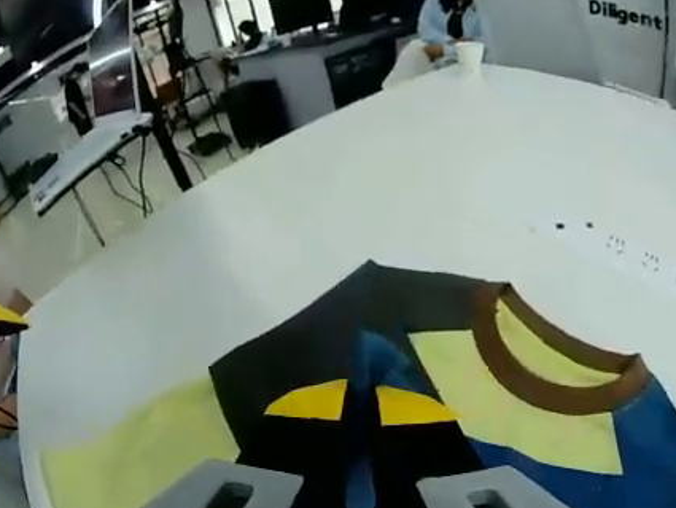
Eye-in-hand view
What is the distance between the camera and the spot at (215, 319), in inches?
around 11.2 inches

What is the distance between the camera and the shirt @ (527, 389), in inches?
around 6.8 inches

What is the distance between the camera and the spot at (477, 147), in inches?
around 16.2 inches

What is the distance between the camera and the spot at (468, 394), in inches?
around 7.3 inches

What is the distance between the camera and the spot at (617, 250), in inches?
around 9.0 inches

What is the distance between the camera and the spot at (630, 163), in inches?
around 12.3 inches

